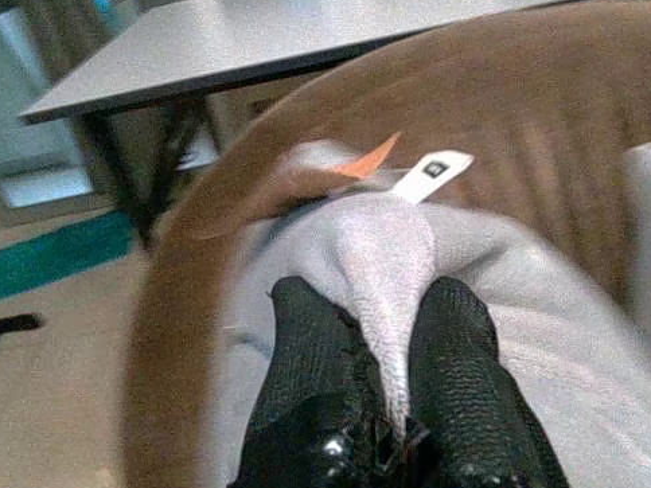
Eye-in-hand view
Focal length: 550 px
What's the distance from my viewpoint to the surface at (544, 90)? Answer in a sentence.
=> The camera is 0.537 meters from the surface at (544, 90).
Tell me which of the surface at (373, 264) and the surface at (490, 199) is more distant from the lens. Answer in a sentence.
=> It would be the surface at (490, 199).
Find the distance between the surface at (125, 457) and the camera. Answer in a sentence.
=> The camera is 0.382 meters from the surface at (125, 457).
